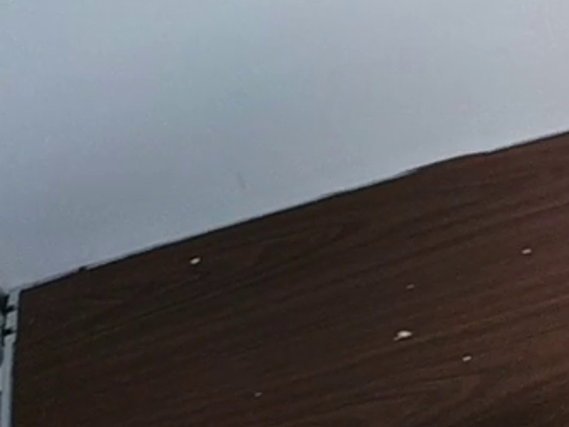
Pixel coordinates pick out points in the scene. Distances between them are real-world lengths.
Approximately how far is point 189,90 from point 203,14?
7.0 cm

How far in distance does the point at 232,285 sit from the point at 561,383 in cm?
29.7

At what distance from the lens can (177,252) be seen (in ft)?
1.866

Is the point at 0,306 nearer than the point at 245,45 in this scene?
No

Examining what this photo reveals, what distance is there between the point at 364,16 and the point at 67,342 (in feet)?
1.307

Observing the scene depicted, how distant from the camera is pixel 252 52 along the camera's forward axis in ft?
1.537

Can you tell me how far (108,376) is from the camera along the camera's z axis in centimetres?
48.5

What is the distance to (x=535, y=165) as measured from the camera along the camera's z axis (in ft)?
1.811

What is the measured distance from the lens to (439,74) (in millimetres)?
517

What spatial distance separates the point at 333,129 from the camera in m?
0.539

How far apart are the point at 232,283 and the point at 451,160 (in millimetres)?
256

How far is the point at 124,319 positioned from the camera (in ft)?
1.716

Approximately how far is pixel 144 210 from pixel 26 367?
193mm

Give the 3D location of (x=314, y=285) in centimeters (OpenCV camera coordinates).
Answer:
(2.6, 6.3, 50.6)

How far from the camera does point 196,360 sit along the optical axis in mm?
477

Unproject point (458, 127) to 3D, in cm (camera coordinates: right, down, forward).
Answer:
(17.6, -8.9, 56.6)

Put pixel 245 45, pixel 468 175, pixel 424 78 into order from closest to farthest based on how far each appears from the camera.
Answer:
1. pixel 245 45
2. pixel 424 78
3. pixel 468 175

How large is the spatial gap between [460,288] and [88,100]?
1.163ft

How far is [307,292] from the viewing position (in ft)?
1.648

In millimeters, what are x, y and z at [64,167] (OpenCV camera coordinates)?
(-204, -42, 507)

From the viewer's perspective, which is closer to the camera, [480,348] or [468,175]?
[480,348]

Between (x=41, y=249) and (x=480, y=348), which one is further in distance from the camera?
(x=41, y=249)

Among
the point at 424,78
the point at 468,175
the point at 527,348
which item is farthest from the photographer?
the point at 468,175
